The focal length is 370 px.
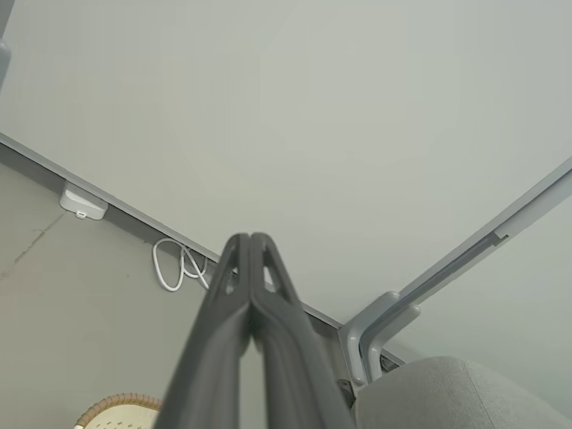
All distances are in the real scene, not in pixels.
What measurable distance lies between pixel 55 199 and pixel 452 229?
0.856 metres

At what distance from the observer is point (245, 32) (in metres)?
0.605

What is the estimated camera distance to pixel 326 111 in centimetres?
68.0

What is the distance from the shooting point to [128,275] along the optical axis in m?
0.735

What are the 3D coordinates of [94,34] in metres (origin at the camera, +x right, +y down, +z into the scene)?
(-0.319, -0.303, 0.594)

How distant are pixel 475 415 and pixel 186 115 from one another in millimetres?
679

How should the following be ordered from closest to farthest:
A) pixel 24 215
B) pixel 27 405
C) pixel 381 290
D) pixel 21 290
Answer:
1. pixel 27 405
2. pixel 21 290
3. pixel 24 215
4. pixel 381 290

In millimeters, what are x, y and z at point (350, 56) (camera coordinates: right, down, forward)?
(110, -267, 632)

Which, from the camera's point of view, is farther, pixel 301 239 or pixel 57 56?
pixel 301 239

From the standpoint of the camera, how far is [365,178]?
75.4 cm

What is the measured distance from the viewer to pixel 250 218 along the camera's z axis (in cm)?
79.3

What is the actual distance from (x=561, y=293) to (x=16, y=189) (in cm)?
125.4

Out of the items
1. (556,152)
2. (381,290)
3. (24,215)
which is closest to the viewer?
(24,215)

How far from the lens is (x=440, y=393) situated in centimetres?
60.5

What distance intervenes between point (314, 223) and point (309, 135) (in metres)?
0.198

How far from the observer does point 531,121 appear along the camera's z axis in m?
0.704

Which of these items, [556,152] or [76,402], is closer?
[76,402]

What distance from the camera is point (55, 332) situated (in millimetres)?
557

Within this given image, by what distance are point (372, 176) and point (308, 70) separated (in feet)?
0.800

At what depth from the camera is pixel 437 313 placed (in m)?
0.964

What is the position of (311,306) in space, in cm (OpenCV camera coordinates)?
(6.6, 23.2, 93.7)

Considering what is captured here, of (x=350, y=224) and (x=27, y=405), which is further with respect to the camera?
(x=350, y=224)

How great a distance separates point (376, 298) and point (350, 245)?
184mm
